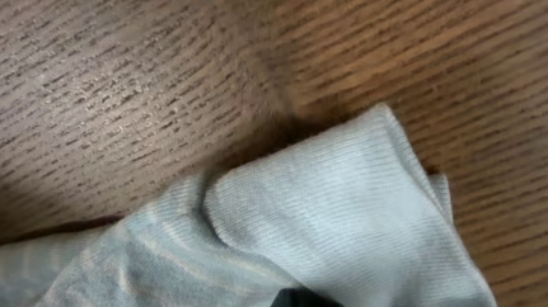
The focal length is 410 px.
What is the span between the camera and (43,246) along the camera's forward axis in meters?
0.115

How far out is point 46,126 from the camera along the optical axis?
10.1 centimetres

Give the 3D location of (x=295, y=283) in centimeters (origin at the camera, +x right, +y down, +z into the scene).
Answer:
(0.5, 3.0, 9.6)

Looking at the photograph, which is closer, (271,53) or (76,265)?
(271,53)

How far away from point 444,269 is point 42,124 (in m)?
0.096

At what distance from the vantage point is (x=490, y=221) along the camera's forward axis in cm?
8.3

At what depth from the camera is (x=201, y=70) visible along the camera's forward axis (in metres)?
0.086

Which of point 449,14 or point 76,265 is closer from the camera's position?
point 449,14

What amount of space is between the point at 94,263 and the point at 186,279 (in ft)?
0.083

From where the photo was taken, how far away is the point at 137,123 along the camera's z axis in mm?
95

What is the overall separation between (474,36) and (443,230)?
3.8 centimetres

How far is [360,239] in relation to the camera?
0.280 feet

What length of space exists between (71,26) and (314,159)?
57 mm

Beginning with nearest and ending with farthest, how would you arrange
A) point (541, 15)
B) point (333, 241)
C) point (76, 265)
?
point (541, 15), point (333, 241), point (76, 265)

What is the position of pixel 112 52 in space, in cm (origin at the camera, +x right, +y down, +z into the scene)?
(-3.3, -2.1, 8.9)

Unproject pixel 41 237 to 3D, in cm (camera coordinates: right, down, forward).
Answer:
(-6.2, 2.3, 11.6)

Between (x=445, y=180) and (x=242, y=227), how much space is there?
44mm

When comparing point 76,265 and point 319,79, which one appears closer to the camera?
point 319,79

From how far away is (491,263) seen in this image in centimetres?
8.7

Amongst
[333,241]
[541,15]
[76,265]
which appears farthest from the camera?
[76,265]

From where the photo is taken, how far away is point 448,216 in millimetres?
82

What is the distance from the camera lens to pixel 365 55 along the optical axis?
0.076 metres
